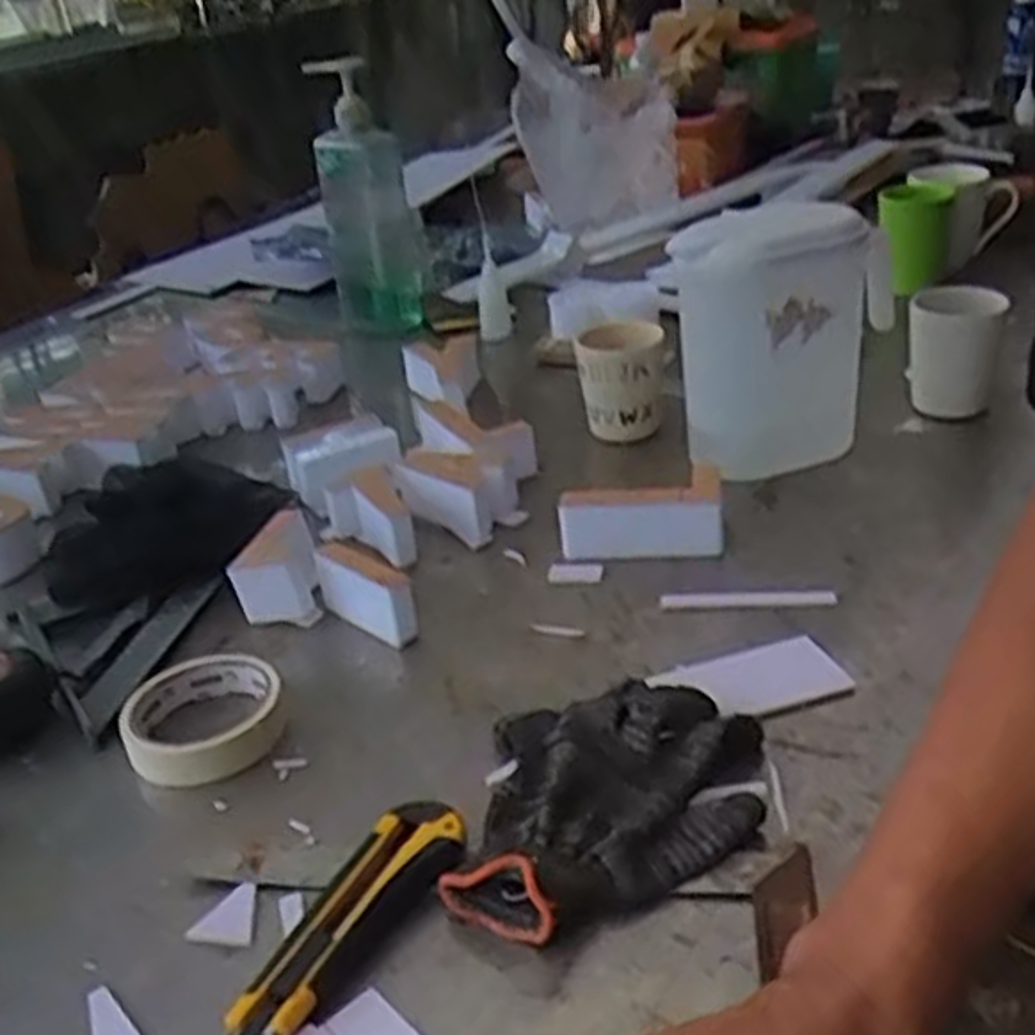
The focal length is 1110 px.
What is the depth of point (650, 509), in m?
0.752
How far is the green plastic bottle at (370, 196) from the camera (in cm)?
116.3
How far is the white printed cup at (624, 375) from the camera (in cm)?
93.2
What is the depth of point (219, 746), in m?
0.628
